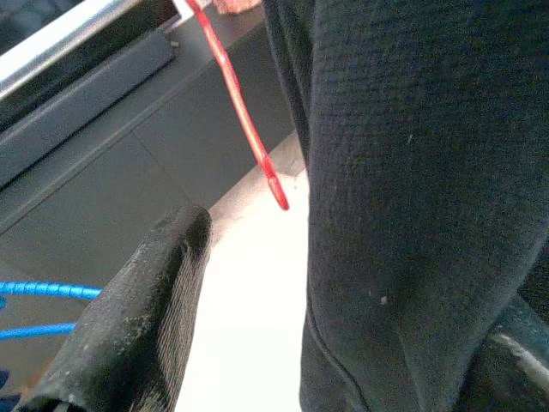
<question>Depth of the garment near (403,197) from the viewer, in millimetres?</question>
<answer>roughly 63 millimetres</answer>
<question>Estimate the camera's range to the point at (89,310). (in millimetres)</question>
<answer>roughly 62 millimetres</answer>
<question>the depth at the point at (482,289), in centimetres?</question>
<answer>roughly 6.1 centimetres</answer>
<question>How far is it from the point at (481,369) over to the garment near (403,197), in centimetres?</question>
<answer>roughly 3.4 centimetres</answer>
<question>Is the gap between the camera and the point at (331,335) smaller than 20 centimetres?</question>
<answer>yes</answer>
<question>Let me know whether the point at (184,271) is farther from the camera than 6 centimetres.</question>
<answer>yes</answer>
